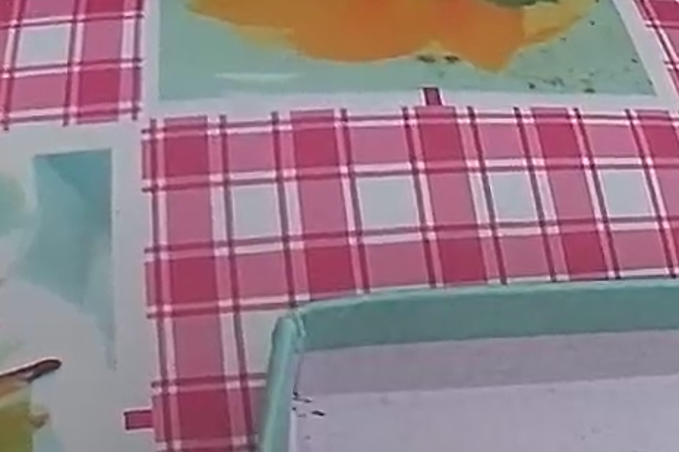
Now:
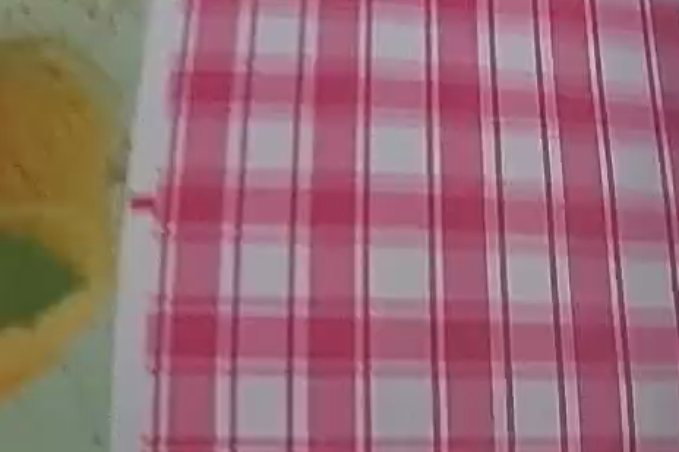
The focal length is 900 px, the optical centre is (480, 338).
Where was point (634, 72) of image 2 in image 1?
out of view
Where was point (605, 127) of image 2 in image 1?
out of view
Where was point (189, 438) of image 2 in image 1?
out of view
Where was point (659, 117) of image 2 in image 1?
out of view
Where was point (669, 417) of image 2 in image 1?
out of view
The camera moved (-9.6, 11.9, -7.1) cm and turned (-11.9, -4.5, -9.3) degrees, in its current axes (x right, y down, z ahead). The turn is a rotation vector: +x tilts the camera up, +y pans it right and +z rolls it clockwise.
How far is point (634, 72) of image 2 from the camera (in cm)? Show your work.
In image 1: out of view, so can't triangulate
Estimated depth ~ 19.9 cm
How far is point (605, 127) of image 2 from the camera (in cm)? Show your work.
In image 1: out of view, so can't triangulate
Estimated depth ~ 19.3 cm
